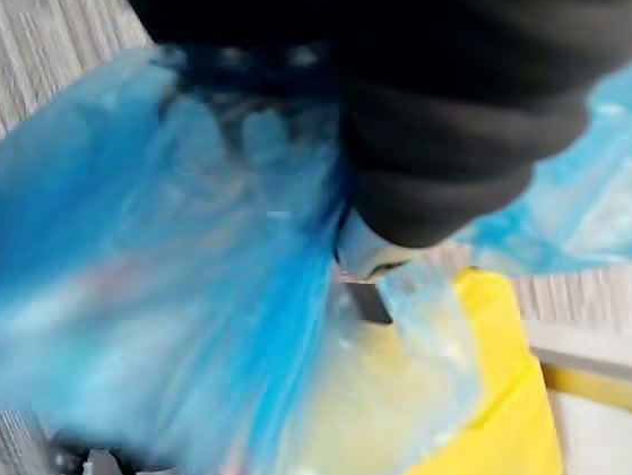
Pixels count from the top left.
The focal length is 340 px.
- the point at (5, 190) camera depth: 12.1 cm
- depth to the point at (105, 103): 11.0 cm
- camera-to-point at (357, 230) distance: 8.7 cm
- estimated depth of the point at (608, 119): 8.9 cm
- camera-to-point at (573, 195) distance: 10.4 cm
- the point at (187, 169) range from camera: 9.9 cm
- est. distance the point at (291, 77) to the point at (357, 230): 4.5 cm
